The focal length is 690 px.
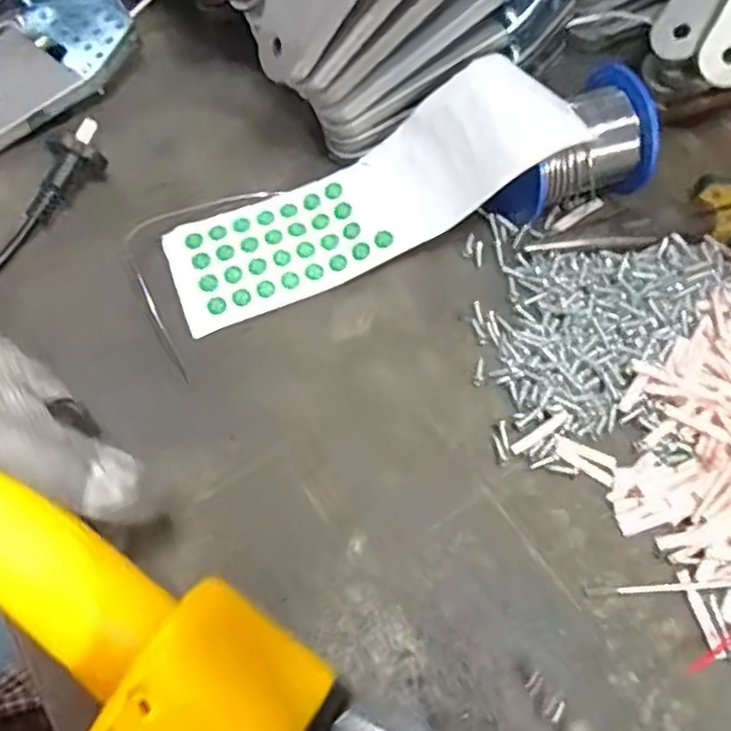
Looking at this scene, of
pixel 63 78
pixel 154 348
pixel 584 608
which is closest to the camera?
pixel 584 608

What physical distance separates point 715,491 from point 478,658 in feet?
0.398

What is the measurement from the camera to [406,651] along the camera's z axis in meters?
0.288

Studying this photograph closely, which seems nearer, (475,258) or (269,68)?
(269,68)

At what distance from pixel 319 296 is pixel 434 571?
14.0 cm

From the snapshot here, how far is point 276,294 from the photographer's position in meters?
0.342

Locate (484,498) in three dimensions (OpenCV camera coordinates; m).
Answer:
(0.052, 0.058, 0.311)

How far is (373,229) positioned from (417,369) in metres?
0.074

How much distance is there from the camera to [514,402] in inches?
12.79

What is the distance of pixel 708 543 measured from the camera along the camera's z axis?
29.8 centimetres

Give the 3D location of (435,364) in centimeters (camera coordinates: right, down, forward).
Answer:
(3.4, -0.1, 33.7)

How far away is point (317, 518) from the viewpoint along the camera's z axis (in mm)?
310

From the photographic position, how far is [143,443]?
31.5cm

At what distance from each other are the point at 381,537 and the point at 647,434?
129 millimetres

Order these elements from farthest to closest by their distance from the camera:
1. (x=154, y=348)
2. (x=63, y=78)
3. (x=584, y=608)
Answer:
(x=63, y=78) → (x=154, y=348) → (x=584, y=608)

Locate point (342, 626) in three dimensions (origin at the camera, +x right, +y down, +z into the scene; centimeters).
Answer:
(-1.0, 10.8, 29.0)

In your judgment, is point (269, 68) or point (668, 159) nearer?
point (269, 68)

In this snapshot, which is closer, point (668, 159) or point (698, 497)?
point (698, 497)

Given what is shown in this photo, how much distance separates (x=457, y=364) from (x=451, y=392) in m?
0.015

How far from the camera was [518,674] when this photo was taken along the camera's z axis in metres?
0.284

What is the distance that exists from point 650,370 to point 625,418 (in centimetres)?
2.5

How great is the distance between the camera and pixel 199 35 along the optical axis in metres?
0.411

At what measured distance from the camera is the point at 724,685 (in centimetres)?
28.6
